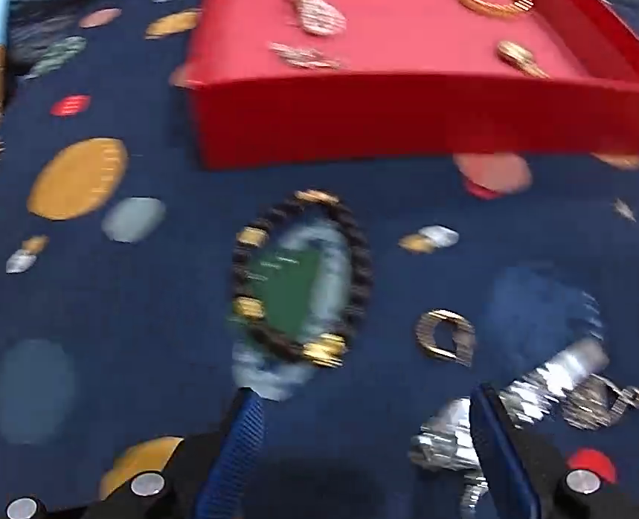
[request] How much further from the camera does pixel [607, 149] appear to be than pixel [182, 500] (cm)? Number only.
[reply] 13.0
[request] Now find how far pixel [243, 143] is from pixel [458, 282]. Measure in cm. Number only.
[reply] 10.4
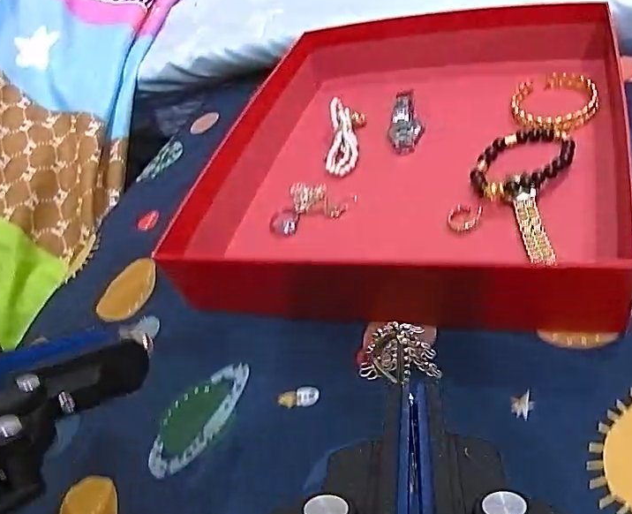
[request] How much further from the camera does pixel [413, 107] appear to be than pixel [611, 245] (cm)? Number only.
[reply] 13.4
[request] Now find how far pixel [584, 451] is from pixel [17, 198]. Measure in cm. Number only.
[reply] 49.6
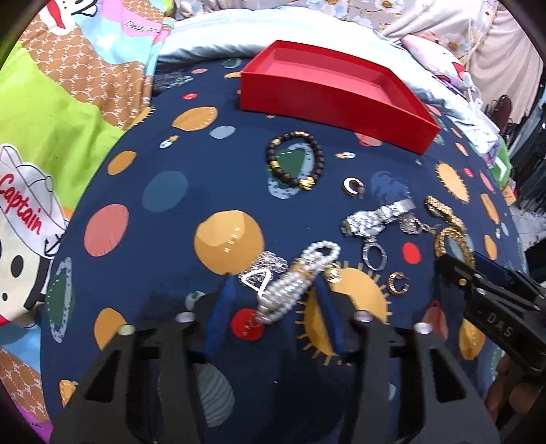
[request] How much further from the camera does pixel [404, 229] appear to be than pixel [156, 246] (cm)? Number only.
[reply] 2.8
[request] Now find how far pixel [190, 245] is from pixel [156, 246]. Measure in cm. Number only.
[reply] 2.6
